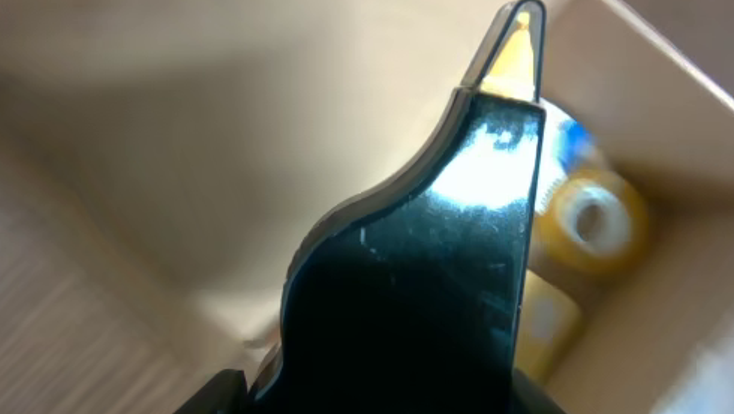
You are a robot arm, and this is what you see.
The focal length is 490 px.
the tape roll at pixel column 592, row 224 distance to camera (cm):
26.5
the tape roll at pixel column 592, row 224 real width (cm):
5.9
